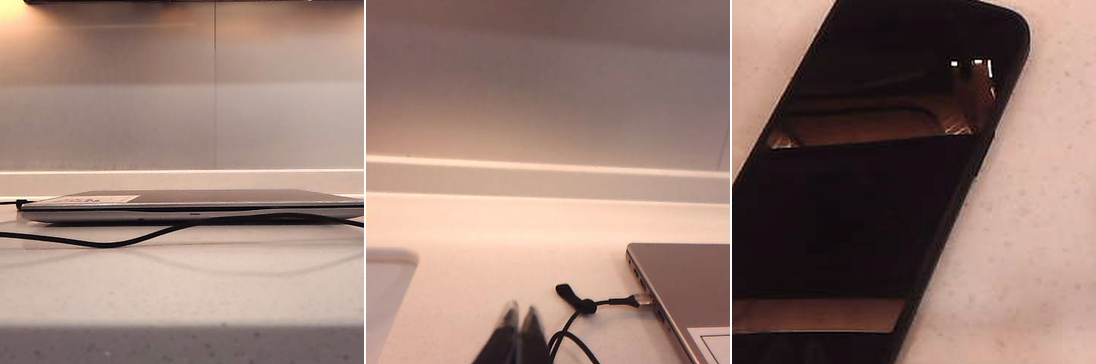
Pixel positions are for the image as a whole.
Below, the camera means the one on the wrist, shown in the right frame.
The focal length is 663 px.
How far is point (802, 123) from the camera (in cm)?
25.3
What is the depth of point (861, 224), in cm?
23.0
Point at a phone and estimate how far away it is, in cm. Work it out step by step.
Position in the image: (852, 200)
Edges: (754, 149), (948, 234)
Apparent size = sqrt((948 - 754)^2 + (234 - 149)^2) = 212 px
Actual size ≈ 8.0 cm
Distance = focal length * actual size / apparent size = 663 * 8.0 / 212 = 25.0 cm
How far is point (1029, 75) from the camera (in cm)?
25.3
